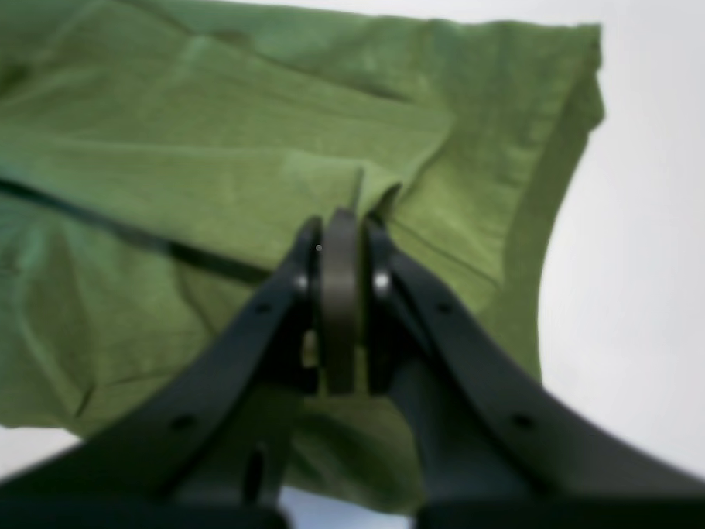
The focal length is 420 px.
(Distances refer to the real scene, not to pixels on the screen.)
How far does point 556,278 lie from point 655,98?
9.9 centimetres

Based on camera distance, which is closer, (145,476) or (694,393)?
(145,476)

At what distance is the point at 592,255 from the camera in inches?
8.12

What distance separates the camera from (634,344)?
8.17 inches

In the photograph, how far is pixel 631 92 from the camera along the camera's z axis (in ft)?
0.674

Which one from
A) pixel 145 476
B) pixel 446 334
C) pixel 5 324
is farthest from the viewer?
pixel 5 324

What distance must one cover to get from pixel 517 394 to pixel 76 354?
175 millimetres

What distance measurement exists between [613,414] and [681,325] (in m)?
0.055

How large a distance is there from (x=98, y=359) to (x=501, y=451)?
6.64 inches

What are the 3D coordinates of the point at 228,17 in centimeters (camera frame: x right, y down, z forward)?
(-5.2, -10.3, 17.8)

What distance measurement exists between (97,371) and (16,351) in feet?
0.109

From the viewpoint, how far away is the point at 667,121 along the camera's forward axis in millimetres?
204

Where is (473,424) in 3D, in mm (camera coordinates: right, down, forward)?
(18, 23, 61)

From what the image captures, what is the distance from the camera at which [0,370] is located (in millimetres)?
169

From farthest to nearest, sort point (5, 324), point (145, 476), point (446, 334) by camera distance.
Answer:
point (5, 324)
point (446, 334)
point (145, 476)

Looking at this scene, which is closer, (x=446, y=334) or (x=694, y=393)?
(x=446, y=334)

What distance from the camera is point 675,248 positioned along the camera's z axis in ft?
0.668

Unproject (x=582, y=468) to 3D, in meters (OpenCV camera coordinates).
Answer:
(0.027, 0.024, 0.050)

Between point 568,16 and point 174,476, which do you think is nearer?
point 174,476

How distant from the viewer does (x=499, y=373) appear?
0.066 metres

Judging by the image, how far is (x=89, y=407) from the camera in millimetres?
171

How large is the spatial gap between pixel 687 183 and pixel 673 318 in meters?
0.066

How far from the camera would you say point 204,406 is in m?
0.061
